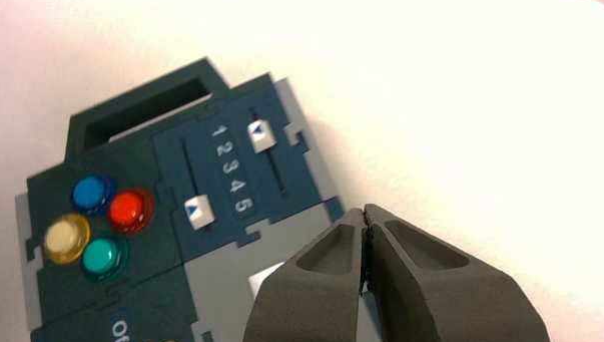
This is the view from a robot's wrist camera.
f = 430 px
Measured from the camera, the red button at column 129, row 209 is 11.7 in away.
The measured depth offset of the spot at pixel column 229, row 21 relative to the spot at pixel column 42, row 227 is 5.3 in.
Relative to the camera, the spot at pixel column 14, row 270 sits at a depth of 16.1 in.
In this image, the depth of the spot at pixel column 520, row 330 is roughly 2.7 in.
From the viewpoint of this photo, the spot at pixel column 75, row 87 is 18.3 in away.
